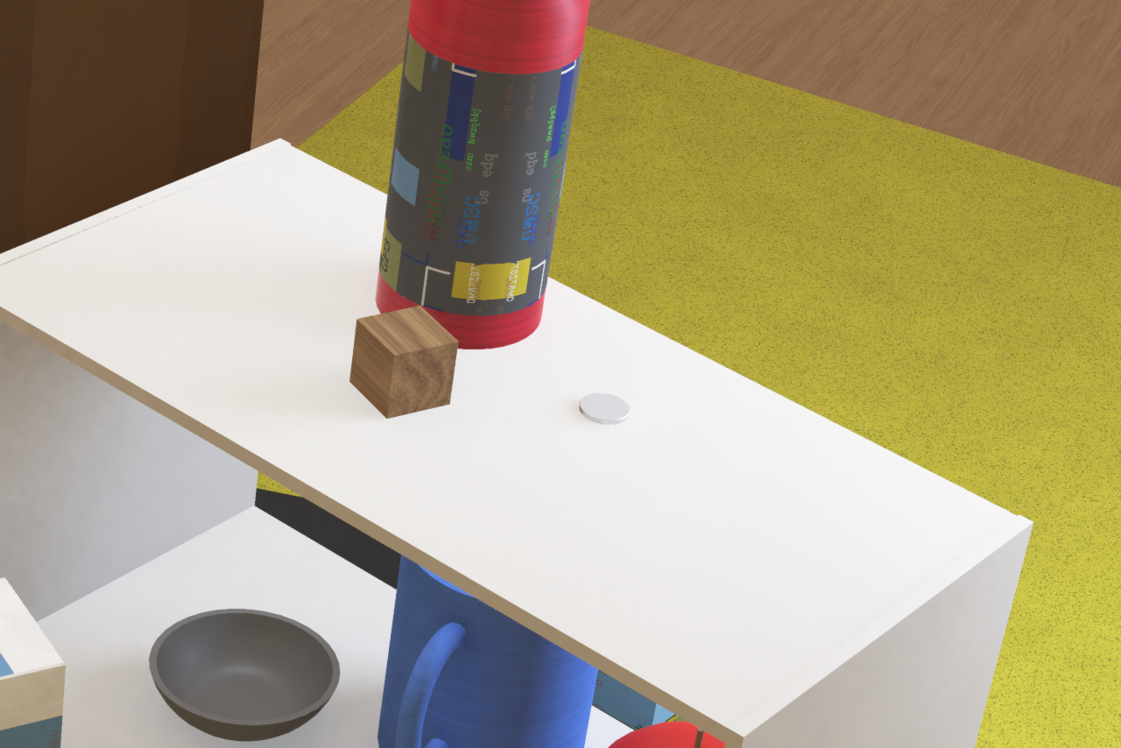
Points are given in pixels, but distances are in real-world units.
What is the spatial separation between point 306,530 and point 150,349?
45.7 centimetres

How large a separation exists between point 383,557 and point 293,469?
49.5 centimetres

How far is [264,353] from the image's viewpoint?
1.13 m

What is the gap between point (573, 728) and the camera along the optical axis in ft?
3.96

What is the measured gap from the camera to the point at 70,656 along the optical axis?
125.6 cm

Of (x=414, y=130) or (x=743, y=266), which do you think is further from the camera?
(x=743, y=266)

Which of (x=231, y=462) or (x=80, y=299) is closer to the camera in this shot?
(x=80, y=299)

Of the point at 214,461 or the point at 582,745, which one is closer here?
the point at 582,745

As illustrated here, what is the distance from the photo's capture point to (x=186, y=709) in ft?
3.94

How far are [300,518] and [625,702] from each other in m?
0.23

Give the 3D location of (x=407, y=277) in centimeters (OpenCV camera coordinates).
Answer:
(-5.8, -3.7, 114.3)

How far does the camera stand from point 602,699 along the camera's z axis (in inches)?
57.07

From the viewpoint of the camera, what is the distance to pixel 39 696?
114.7 centimetres

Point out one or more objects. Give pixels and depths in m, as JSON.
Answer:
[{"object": "bowl", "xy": [243, 673], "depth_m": 1.256}]

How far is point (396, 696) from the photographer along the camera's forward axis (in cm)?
120.7

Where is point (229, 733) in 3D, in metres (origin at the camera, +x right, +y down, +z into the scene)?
(-0.132, 0.143, 1.202)

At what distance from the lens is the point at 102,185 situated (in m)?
2.27

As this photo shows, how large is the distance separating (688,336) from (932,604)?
0.89m
